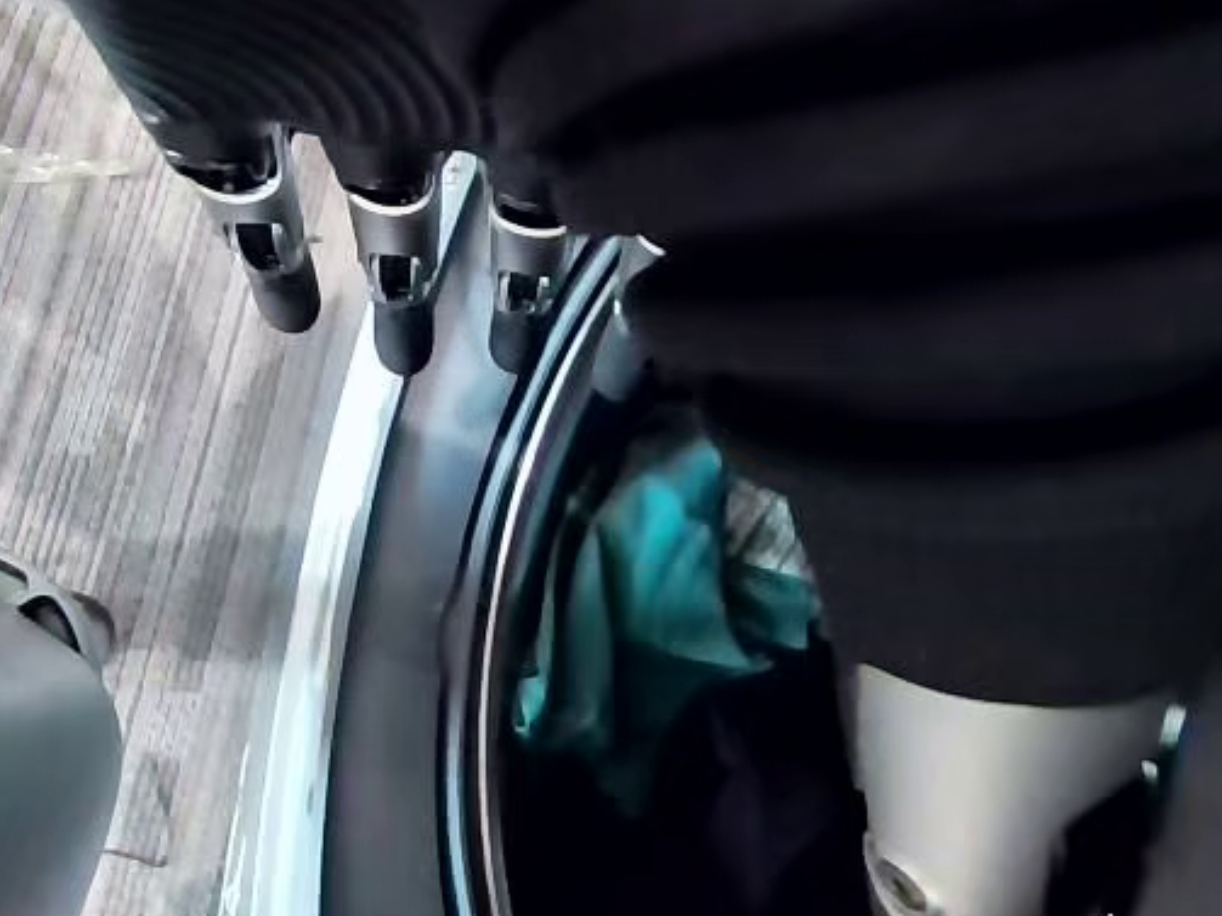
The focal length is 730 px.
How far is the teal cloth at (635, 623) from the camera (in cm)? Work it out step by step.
Physical span ≈ 13.0 cm
Opposite edges: (521, 737), (723, 537)
Apparent span = √((723 − 521)² + (737 − 537)²) = 284 px
Distance = focal length × physical span ÷ apparent span = 730 × 13.0 ÷ 284 = 33.4 cm
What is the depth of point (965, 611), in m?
0.07
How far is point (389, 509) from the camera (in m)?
0.29
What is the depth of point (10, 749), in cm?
14.9
